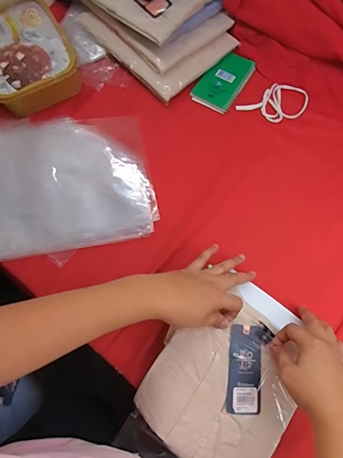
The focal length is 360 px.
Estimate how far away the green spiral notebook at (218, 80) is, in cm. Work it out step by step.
Edge pixels: (240, 56), (205, 106)
Real size: about 12.4 cm
Size in pixels = sqrt((240 - 205)^2 + (106 - 56)^2) = 61 px
Distance from the camera = focal length * real size / size in pixels = 360 * 12.4 / 61 = 73.2 cm
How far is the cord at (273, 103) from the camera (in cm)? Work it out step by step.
Edge pixels: (234, 108), (308, 97)
Real size: about 15.0 cm
Size in pixels = sqrt((308 - 234)^2 + (108 - 97)^2) = 75 px
Distance from the camera = focal length * real size / size in pixels = 360 * 15.0 / 75 = 72.0 cm
